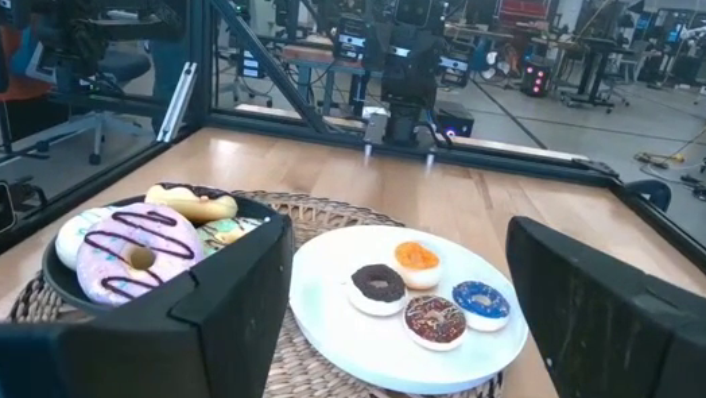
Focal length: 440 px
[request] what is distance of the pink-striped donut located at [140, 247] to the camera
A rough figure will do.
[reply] 314mm
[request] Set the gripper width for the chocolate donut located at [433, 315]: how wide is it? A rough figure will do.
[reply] 48mm
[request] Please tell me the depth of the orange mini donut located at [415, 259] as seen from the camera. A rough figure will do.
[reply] 396mm
